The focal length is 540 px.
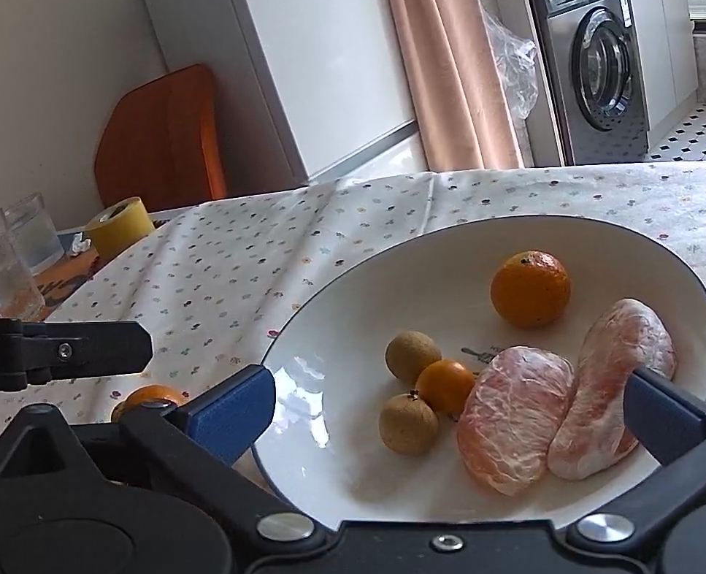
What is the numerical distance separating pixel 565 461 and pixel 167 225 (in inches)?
20.96

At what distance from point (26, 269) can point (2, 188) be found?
0.84m

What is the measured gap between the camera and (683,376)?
17.4cm

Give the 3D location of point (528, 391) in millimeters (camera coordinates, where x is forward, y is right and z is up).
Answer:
(209, 69, -43)

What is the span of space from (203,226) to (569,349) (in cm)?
45.1

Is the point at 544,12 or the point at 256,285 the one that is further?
the point at 544,12

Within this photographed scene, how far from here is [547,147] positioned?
1561 mm

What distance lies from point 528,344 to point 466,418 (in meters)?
0.07

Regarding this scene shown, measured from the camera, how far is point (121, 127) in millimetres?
1277

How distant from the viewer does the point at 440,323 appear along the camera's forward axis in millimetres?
291

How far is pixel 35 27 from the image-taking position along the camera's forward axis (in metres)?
1.11

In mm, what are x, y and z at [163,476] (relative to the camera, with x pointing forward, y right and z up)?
(76, -30, -29)

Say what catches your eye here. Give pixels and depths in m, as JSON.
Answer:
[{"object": "small orange kumquat-like fruit", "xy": [446, 386], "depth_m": 0.228}]

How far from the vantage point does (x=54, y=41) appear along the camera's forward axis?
1151 mm

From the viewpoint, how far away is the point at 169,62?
4.284 feet

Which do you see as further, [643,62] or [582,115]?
[643,62]

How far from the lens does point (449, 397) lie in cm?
22.7

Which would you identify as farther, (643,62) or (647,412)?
(643,62)
